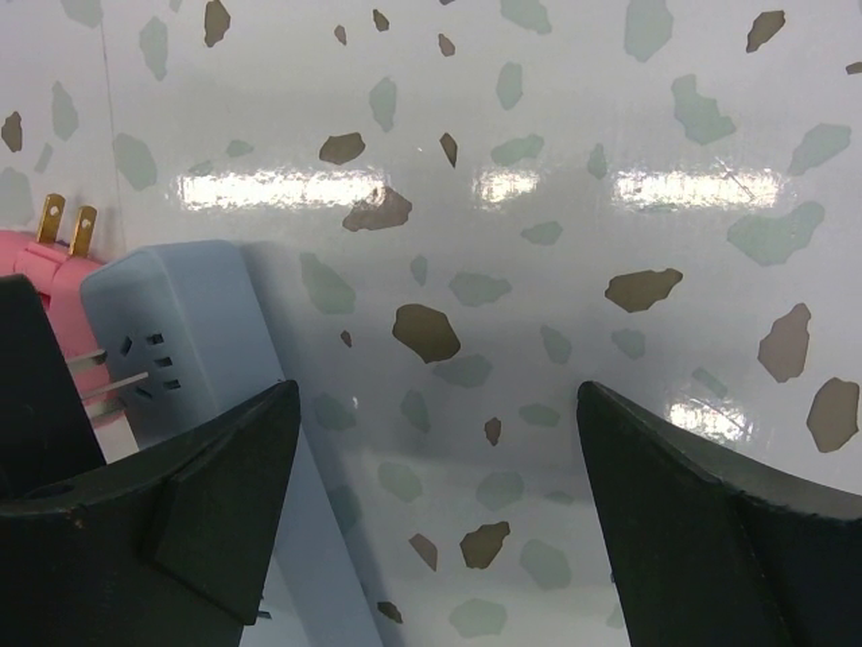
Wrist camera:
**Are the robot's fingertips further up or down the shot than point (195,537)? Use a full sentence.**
In the shot, the robot's fingertips appear further up.

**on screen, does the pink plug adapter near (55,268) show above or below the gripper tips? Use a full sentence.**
The pink plug adapter near (55,268) appears above the gripper tips in the image.

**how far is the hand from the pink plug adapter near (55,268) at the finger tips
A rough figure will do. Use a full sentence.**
Distance from the claw tips to the pink plug adapter near (55,268) is estimated at 5 inches.

